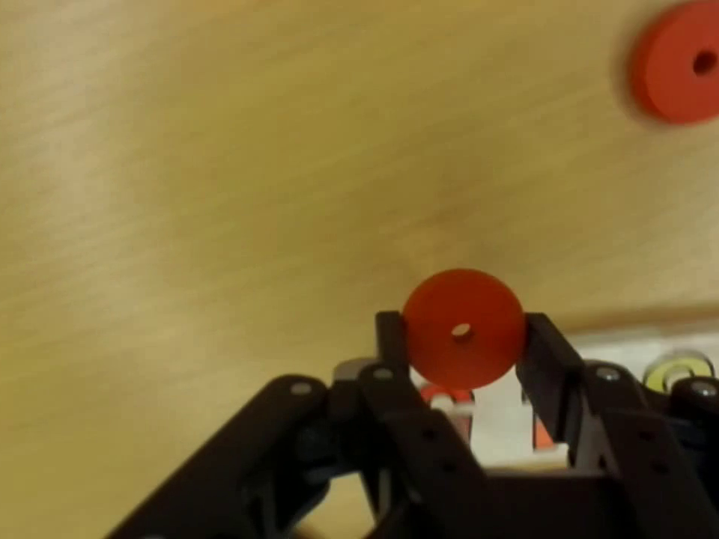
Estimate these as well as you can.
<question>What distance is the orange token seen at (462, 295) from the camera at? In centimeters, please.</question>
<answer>15.6 cm, roughly.</answer>
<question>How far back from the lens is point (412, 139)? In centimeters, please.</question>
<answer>Close to 18.3 cm.</answer>
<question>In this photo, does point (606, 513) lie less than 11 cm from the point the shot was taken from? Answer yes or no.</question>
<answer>Yes</answer>
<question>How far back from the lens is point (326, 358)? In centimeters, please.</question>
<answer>Approximately 21.8 cm.</answer>
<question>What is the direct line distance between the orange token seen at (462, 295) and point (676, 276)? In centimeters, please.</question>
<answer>I get 10.1 cm.</answer>
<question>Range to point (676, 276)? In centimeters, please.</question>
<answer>It's about 20.4 cm away.</answer>
